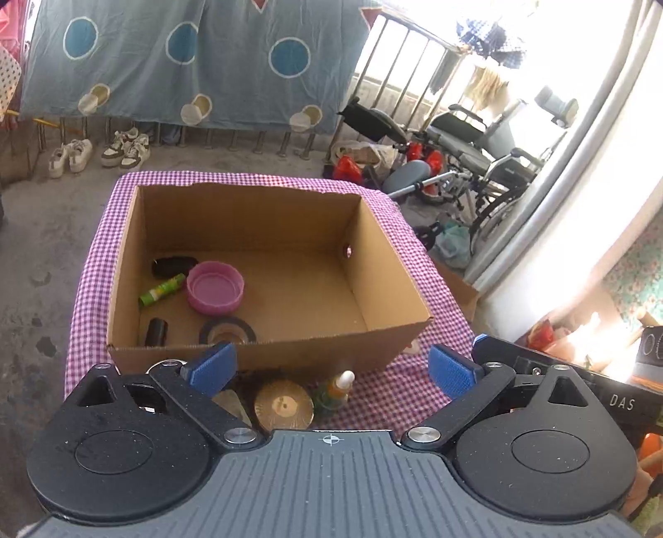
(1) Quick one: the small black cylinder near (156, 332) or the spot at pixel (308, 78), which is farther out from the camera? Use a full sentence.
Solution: Between the small black cylinder near (156, 332) and the spot at pixel (308, 78), the one that lies farther from the camera is the spot at pixel (308, 78).
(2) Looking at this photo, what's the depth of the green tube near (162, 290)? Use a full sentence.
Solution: Along the camera's viewing axis, the green tube near (162, 290) is 32.1 centimetres out.
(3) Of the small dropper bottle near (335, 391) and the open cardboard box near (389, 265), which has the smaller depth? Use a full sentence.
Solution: Of the small dropper bottle near (335, 391) and the open cardboard box near (389, 265), the one in front from the camera's view is the small dropper bottle.
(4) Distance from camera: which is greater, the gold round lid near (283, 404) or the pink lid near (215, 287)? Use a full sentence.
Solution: Of the gold round lid near (283, 404) and the pink lid near (215, 287), the one farther from the camera is the pink lid.
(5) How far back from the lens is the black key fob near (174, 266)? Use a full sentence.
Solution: The black key fob near (174, 266) is at a depth of 35.2 centimetres.
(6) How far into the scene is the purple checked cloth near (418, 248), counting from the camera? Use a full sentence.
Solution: The distance between the camera and the purple checked cloth near (418, 248) comes out to 57.7 centimetres.
